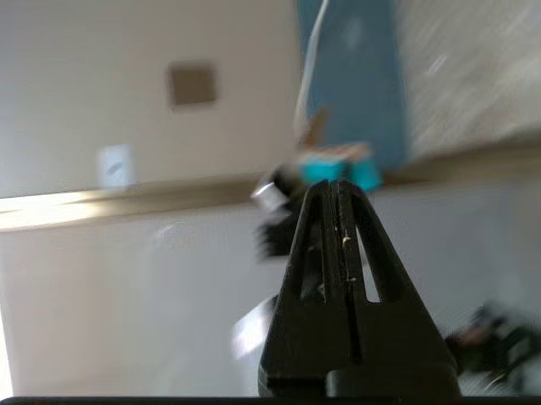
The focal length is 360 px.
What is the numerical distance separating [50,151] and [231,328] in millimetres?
539

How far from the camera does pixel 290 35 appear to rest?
2.563 ft

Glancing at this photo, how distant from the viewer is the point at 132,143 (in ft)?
2.589

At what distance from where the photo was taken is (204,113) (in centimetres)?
79.1

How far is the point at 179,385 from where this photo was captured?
832 millimetres

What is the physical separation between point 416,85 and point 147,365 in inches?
32.12

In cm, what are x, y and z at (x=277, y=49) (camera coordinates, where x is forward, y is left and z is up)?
(78.2, -1.5, 33.1)

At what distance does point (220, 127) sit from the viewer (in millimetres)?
794

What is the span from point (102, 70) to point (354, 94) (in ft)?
1.700

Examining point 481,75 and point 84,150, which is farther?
point 84,150

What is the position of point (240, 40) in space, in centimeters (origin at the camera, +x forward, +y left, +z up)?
(77.7, 6.4, 34.5)

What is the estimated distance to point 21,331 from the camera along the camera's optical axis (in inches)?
31.99

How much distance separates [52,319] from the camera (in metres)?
0.813

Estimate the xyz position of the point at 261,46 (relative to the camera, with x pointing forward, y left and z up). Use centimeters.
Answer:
(78.0, 1.9, 33.5)

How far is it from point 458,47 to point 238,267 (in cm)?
60.6

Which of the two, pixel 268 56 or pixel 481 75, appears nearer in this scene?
pixel 481 75

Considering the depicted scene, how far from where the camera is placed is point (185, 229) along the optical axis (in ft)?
2.670

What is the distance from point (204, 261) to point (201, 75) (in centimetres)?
40.3

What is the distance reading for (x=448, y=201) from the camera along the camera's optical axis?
0.830 m

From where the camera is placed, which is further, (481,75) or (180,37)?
(180,37)

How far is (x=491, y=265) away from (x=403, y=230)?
0.264 meters
